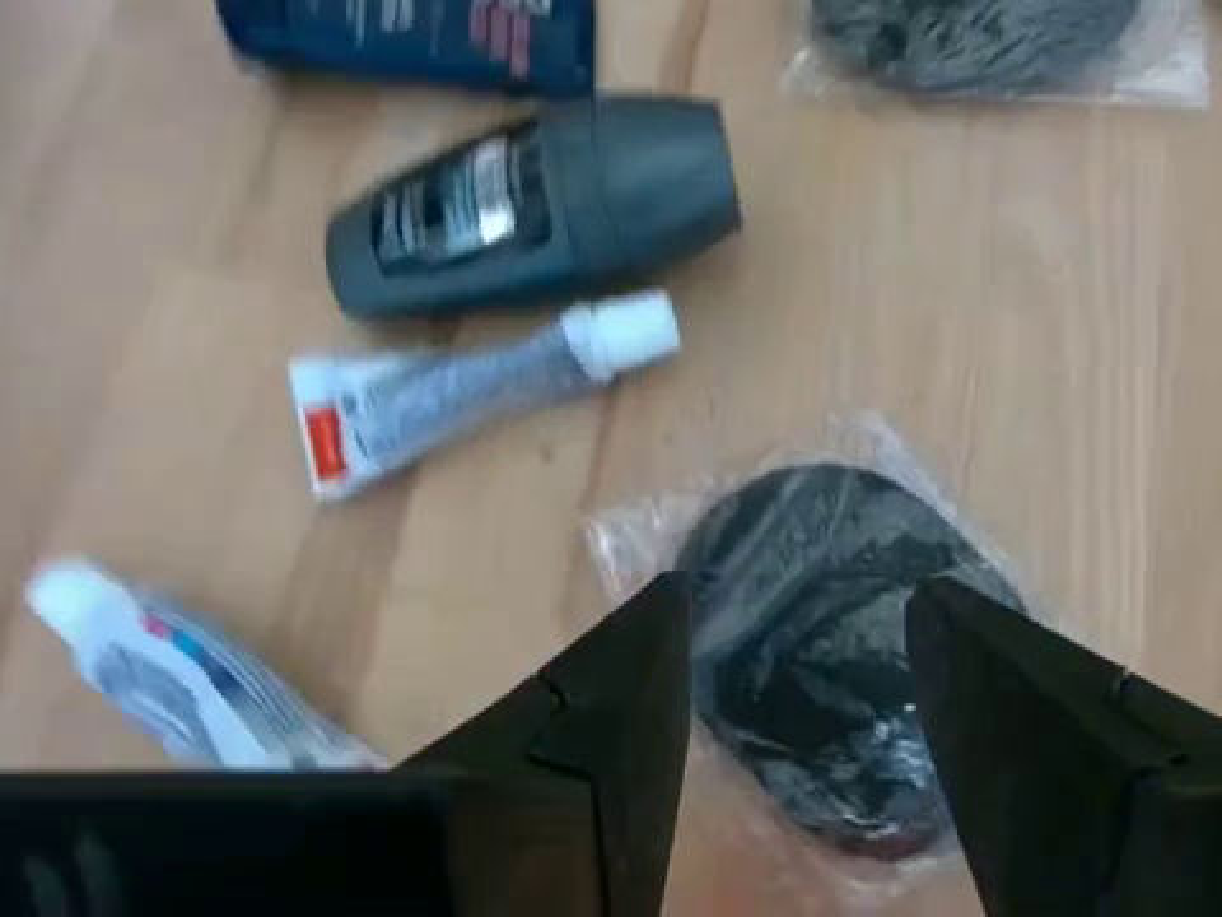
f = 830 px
**Suppose the grey roll-on bottle near 538,199 is to be moved into the dark bagged pouch near 821,648's column of the photo. Is the needed shift toward the right?
A) yes
B) no**
A

**If this photo were mirrored horizontally, would the small white tube near 472,390 appear to the right or left of the dark bagged pouch near 821,648?
A) right
B) left**
A

**In a y-up frame laid over the photo, is the y component of the offset vector from the grey roll-on bottle near 538,199 toward the dark bagged pouch near 821,648 negative or positive?
A) positive
B) negative**
B

